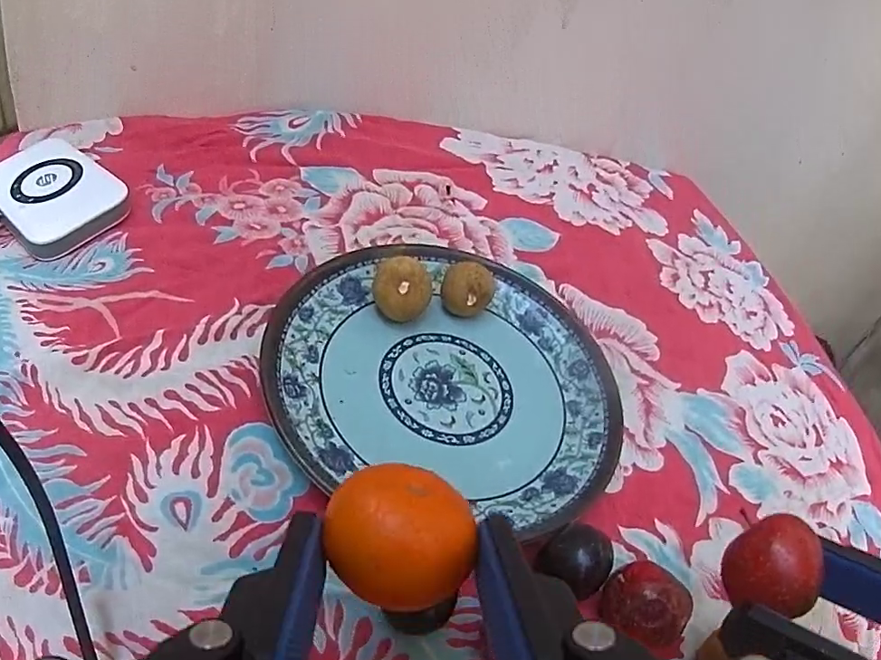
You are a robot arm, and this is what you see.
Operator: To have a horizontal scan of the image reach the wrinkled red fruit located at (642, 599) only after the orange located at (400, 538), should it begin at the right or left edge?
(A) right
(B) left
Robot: (B)
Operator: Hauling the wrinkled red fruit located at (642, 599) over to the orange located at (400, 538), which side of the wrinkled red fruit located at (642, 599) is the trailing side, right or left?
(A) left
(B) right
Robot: (B)
